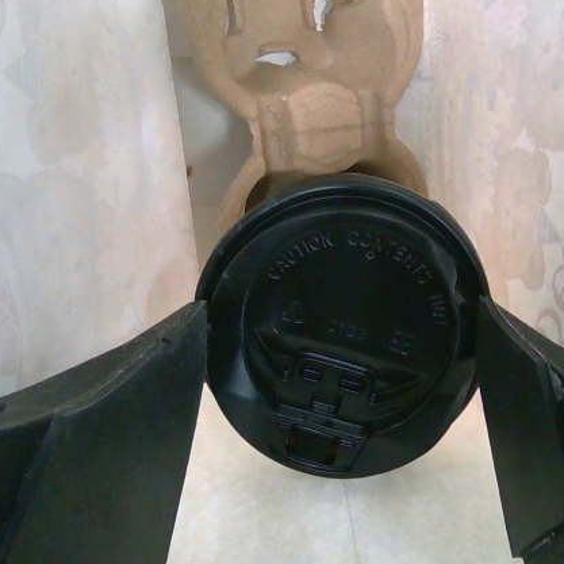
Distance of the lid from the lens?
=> 12.7cm
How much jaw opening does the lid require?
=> 6.6cm
